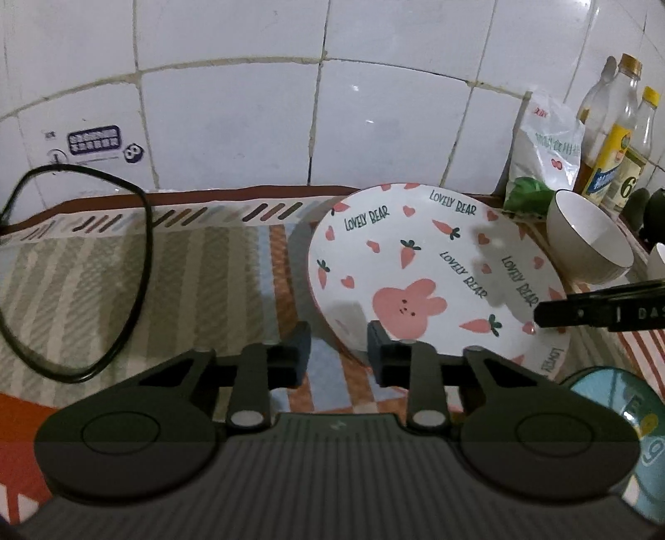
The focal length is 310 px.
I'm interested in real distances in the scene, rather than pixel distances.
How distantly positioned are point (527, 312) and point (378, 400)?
0.14 meters

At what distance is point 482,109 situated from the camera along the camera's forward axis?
273 millimetres

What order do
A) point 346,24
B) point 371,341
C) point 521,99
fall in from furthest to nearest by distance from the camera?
point 521,99, point 346,24, point 371,341

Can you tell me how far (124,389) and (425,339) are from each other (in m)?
0.18

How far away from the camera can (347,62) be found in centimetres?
22.0

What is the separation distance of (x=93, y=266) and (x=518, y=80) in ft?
1.45

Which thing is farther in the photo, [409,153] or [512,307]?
[409,153]

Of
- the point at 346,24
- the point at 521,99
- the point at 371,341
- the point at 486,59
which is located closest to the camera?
the point at 371,341

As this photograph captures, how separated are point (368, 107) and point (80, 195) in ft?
0.99

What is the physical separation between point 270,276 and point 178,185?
141 millimetres

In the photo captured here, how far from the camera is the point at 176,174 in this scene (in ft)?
0.85

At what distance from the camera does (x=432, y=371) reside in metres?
0.08

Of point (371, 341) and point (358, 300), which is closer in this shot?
point (371, 341)

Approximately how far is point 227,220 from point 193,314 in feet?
0.31

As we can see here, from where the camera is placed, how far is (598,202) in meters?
0.32

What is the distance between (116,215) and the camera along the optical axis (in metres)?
0.23

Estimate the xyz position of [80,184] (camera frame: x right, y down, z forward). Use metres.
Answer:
(-0.257, -0.073, 0.227)

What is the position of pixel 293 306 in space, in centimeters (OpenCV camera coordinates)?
(-2.8, 3.3, 20.6)

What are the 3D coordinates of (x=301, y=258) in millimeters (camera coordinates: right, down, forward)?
(-25, 1, 237)

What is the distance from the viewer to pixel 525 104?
27.1 centimetres

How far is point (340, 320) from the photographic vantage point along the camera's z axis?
0.18m

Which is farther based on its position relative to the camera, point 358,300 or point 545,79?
point 545,79

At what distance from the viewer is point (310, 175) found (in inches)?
11.71
